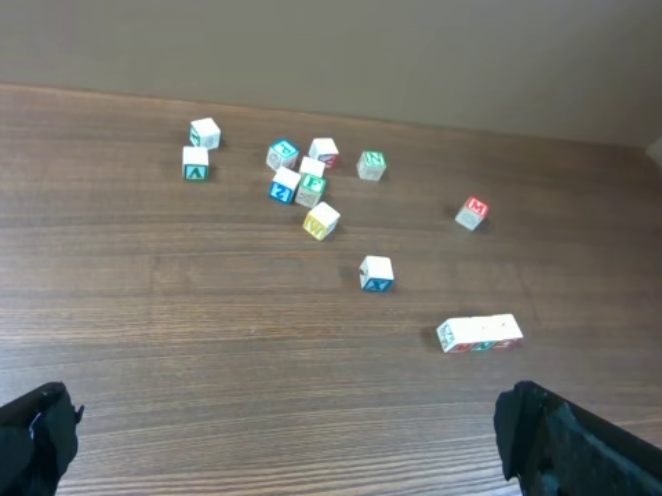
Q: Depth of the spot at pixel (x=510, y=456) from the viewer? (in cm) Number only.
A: 9.8
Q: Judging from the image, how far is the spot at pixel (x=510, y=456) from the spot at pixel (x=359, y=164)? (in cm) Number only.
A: 58.4
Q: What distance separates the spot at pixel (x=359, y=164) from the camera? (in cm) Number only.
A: 65.7
